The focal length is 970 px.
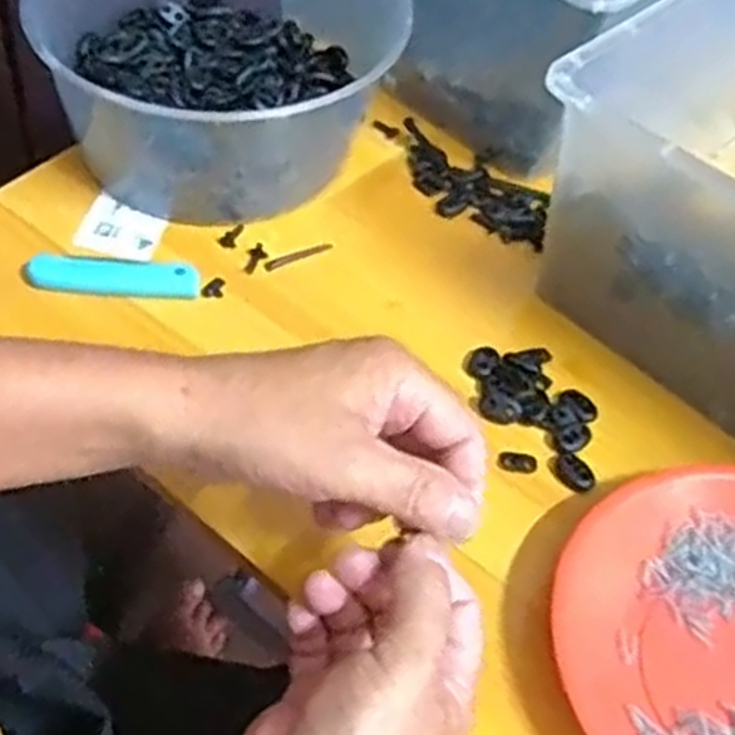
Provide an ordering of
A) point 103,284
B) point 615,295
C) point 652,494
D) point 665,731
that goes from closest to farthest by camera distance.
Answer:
point 665,731
point 652,494
point 103,284
point 615,295

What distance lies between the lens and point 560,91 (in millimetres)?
488

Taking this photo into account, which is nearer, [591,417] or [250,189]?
[591,417]

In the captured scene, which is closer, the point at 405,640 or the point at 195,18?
the point at 405,640

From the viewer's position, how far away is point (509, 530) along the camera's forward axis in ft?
1.608

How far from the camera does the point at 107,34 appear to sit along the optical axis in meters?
0.643

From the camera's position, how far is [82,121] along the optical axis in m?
0.615

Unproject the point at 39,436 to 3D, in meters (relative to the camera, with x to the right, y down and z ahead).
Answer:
(-0.125, 0.026, 0.355)

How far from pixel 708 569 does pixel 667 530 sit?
2.5 centimetres

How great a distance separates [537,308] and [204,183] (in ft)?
0.708

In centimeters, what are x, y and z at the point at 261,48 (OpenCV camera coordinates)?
(-7.3, -21.4, 65.6)

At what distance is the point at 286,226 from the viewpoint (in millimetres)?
603

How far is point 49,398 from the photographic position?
346 millimetres

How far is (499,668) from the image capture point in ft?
1.480

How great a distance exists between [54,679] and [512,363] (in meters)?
0.292

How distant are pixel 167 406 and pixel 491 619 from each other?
0.199 m

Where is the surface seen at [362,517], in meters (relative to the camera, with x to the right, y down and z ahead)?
(-0.003, 0.063, 0.408)

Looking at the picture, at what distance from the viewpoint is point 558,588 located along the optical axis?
45.7 cm

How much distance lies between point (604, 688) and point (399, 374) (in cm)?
17.6

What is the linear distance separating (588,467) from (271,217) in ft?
0.794

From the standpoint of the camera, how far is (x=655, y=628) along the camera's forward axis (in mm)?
462

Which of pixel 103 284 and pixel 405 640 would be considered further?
pixel 103 284

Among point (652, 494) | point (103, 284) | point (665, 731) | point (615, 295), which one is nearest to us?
point (665, 731)
